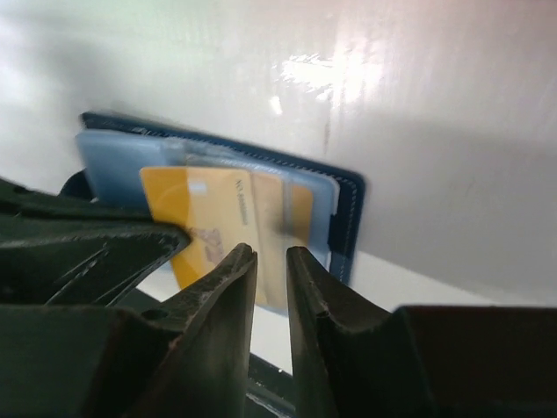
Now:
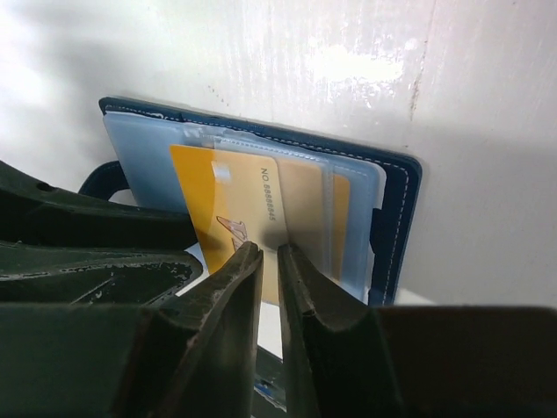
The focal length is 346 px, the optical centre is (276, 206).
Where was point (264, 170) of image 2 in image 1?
[238, 181]
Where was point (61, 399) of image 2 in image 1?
on the gripper
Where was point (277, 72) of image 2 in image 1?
[249, 99]
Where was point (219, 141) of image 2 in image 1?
[199, 156]
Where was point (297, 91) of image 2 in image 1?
[266, 116]
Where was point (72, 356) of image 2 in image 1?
on the gripper
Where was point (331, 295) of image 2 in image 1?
on the gripper
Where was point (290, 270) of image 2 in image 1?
on the gripper
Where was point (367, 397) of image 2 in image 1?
on the gripper
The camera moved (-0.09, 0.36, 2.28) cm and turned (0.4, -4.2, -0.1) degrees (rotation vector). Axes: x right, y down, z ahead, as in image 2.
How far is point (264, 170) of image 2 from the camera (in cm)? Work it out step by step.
Match in image 1: (238, 181)
Lens distortion: small
With the camera's turn undone = (238, 181) rotated by (-0.4, 4.2, 0.1) degrees = (264, 184)
Disparity in y = 184 - 170 = 14 px
Pixels from centre = 184 - 206 = -22 px
Depth = (focal length · move down - pixels from centre · move ahead) / disparity = (346 · 0.36 - (-22) · 2.28) / 14 = (124.56 - (-50.16)) / 14 = 174.72 / 14 = 12.5 cm
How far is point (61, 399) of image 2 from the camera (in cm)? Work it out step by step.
Match in image 1: it moves with the camera, so can't triangulate
Estimated depth ≈ 2.8 cm
